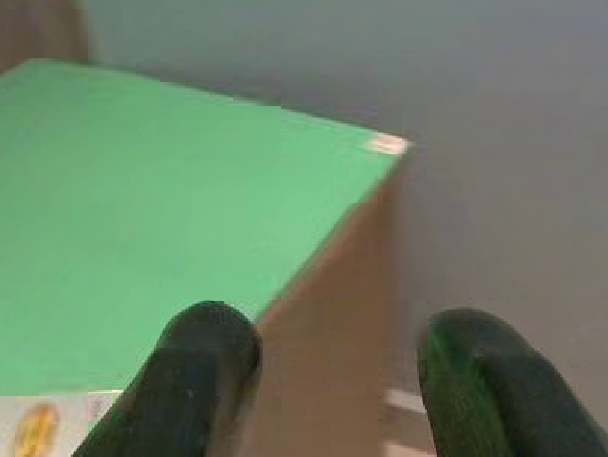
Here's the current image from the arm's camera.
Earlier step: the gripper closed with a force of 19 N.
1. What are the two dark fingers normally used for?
They are used to grip and hold objects.
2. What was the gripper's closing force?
19 N
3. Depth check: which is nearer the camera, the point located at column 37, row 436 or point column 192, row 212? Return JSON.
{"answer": "point located at column 37, row 436"}
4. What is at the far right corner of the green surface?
A small pale patch
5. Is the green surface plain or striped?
Plain
